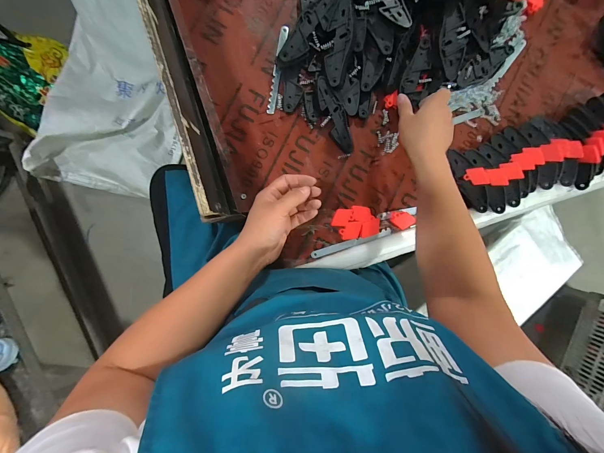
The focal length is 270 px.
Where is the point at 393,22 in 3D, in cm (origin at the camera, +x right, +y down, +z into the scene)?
(14.5, -32.6, 42.8)

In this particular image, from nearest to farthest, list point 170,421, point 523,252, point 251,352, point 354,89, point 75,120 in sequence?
point 170,421 < point 251,352 < point 354,89 < point 523,252 < point 75,120

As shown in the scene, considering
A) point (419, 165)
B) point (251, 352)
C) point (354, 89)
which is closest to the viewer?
point (251, 352)

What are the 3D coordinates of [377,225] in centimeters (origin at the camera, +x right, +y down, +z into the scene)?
(13.0, -0.1, 46.2)

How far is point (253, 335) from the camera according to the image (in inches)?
8.71

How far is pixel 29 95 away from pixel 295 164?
117.2 cm

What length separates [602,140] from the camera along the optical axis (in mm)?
481

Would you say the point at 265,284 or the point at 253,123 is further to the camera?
the point at 253,123

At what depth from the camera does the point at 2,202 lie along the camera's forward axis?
1055 millimetres

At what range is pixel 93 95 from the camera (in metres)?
1.01

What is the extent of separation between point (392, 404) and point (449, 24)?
54.6 centimetres

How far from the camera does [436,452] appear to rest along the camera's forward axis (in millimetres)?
155

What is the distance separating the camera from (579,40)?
52.3 centimetres

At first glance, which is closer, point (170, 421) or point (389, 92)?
point (170, 421)

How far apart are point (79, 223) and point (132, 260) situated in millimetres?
242

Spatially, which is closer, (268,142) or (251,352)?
(251,352)

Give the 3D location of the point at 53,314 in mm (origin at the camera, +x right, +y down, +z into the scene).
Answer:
(-1072, 381, 1160)

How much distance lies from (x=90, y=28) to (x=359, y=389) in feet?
4.50

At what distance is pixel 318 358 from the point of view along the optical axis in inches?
8.18

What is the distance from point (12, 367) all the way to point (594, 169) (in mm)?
1473

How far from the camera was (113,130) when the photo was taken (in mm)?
998

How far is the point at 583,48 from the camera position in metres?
0.53

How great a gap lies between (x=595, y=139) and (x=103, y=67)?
145.1 centimetres
